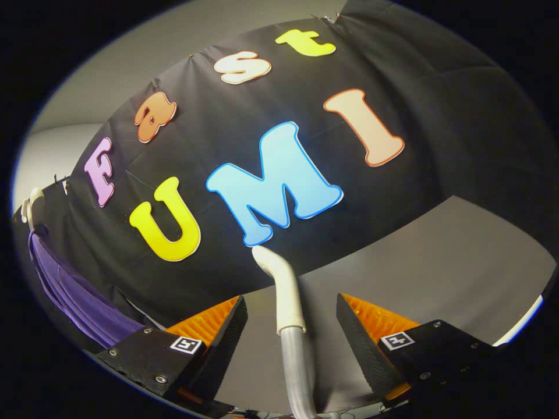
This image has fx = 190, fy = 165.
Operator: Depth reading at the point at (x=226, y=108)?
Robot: 53.8 centimeters.
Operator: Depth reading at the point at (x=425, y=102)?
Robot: 37.5 centimeters.
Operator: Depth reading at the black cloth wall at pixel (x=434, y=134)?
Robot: 42.0 centimeters.
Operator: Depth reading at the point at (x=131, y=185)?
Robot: 61.0 centimeters.
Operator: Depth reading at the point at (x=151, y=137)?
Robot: 57.5 centimeters.
